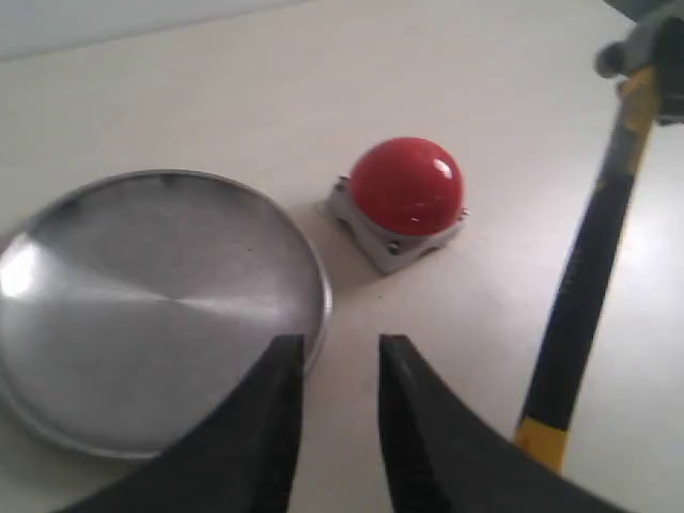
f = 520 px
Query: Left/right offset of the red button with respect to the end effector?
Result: right 1.8 in
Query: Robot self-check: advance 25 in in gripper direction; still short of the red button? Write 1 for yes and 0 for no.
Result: 0
